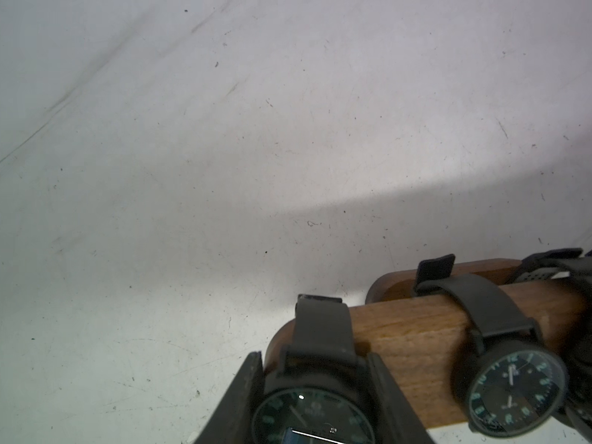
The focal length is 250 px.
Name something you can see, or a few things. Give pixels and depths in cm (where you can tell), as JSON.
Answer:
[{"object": "dark-faced watch", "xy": [312, 415]}, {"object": "bar", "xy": [414, 346], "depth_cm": 9.2}]

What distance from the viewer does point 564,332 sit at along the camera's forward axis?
0.095 m

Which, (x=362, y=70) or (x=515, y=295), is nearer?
(x=515, y=295)

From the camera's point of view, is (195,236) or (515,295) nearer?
(515,295)

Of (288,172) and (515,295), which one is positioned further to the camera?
(288,172)

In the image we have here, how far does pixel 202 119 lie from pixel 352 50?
12.1 centimetres

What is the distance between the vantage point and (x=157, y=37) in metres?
0.185

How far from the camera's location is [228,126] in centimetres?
18.2

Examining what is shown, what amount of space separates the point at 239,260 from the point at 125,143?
0.369 feet

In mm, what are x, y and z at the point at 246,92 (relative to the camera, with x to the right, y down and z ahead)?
(-35, -88, 183)

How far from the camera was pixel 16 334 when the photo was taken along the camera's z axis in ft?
0.578

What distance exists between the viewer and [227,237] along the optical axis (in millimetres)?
179

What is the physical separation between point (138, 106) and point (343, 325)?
0.641 ft

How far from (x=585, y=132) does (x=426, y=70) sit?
0.132 meters

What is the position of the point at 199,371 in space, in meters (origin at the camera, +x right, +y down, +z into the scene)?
(-0.067, 0.097, 0.176)

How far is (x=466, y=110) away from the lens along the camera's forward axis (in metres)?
0.183

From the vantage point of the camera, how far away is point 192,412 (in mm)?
175

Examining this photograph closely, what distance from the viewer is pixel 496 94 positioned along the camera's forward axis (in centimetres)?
18.3
